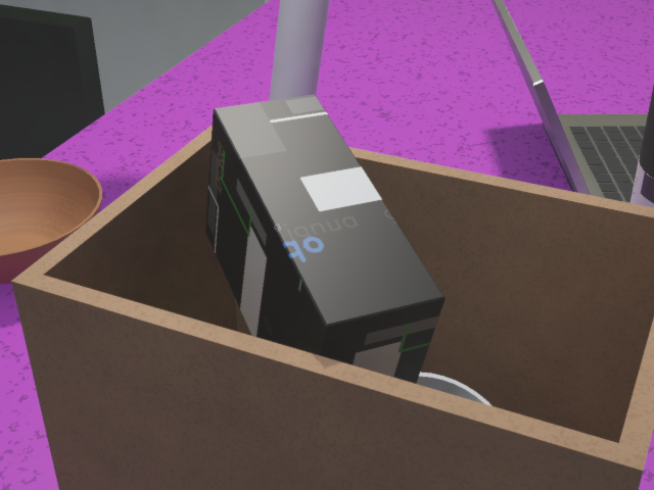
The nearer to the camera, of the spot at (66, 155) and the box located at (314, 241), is the box located at (314, 241).
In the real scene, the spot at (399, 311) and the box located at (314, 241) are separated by 0.053 m, point to point.
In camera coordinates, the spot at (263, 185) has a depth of 0.461 m.
